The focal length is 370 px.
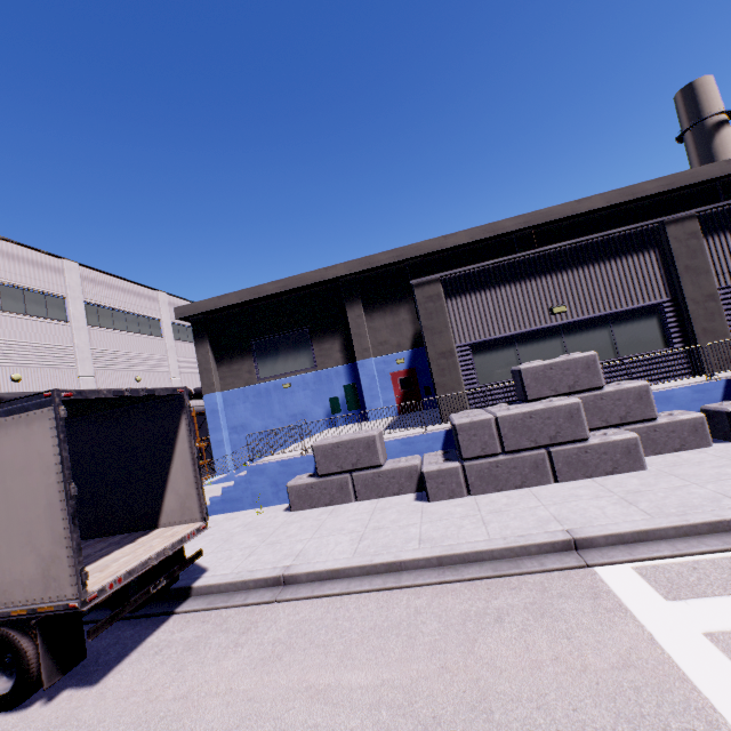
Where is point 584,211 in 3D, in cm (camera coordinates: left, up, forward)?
(-1133, 796, 1894)

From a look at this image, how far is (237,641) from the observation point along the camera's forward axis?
5371 millimetres

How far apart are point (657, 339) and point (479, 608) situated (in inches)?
436

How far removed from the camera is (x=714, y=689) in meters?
3.23

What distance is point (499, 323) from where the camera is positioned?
40.8 feet

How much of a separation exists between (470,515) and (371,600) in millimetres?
2872

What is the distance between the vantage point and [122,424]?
7738mm

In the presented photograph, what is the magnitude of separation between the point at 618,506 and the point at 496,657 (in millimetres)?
4095

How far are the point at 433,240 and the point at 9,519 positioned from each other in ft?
64.7

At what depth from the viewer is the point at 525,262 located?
12383mm

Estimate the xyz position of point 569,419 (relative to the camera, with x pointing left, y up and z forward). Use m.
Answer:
(-4.75, -1.26, 8.52)

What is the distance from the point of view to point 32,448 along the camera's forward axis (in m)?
4.91

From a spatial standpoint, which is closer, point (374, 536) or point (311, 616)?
point (311, 616)

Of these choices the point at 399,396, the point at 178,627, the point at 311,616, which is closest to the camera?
the point at 311,616

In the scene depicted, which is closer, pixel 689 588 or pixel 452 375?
pixel 689 588

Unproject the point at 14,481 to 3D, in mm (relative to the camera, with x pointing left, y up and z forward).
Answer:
(4741, -1565, 4934)

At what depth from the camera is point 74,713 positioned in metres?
4.56

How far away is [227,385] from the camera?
23125mm

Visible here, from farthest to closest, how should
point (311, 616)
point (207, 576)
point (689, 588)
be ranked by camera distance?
point (207, 576)
point (311, 616)
point (689, 588)

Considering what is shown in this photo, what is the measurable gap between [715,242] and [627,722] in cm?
1386

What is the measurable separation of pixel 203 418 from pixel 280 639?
102 feet

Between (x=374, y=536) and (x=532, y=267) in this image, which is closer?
(x=374, y=536)

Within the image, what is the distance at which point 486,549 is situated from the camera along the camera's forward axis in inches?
238
